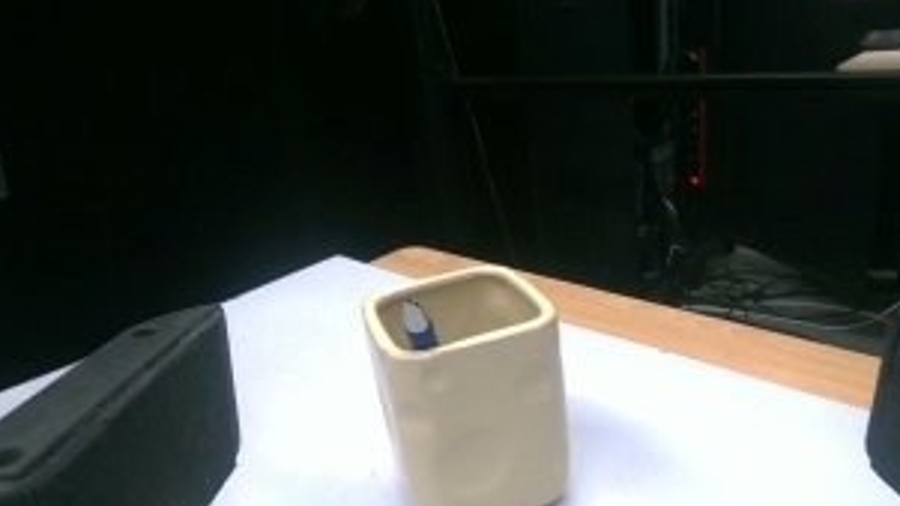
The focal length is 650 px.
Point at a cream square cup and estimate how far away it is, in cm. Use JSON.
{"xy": [470, 393], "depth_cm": 28.3}
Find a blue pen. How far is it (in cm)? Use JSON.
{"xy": [420, 327], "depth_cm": 26.5}
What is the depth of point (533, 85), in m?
1.328
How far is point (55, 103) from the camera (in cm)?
106.1
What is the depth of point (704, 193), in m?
2.068
